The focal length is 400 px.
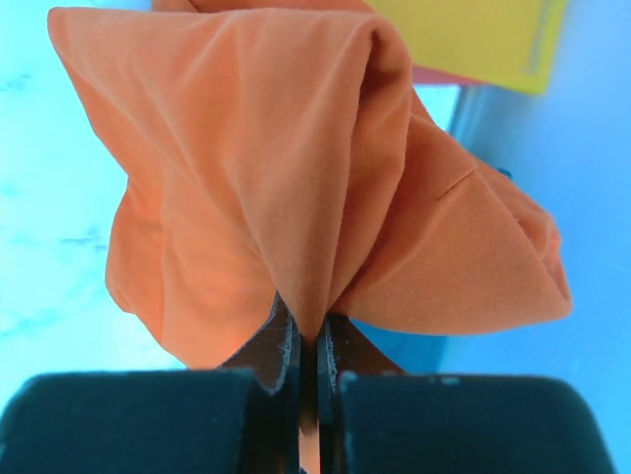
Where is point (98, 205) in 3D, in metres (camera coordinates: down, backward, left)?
(-0.020, -0.248, 0.135)

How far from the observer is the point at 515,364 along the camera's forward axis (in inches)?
14.03

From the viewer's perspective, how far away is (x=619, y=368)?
0.29 metres

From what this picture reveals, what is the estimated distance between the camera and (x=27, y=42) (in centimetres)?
20.9

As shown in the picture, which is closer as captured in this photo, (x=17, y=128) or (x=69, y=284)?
(x=17, y=128)

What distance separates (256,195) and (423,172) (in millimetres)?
55

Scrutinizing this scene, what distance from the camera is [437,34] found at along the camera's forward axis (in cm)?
29.1

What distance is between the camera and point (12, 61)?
20.9 cm

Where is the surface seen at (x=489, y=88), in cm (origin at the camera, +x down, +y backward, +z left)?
(-14.5, -38.9, -17.0)

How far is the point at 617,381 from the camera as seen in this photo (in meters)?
0.29

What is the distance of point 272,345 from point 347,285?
0.143 feet

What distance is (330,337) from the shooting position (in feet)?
0.31

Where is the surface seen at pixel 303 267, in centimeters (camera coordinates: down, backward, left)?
(0.8, -10.9, 0.3)

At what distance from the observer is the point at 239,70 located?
123mm

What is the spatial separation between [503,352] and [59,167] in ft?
1.25

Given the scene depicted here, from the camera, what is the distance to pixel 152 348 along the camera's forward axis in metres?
0.29

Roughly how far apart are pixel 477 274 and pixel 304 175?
67 millimetres

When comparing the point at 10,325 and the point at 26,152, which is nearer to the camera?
the point at 26,152

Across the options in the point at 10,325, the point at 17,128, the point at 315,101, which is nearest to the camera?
the point at 315,101

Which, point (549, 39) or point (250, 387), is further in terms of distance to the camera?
point (549, 39)

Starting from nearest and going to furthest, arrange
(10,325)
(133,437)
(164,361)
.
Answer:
(133,437)
(10,325)
(164,361)

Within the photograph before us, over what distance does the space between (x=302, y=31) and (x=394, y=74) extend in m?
0.03

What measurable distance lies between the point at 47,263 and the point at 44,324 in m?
0.04
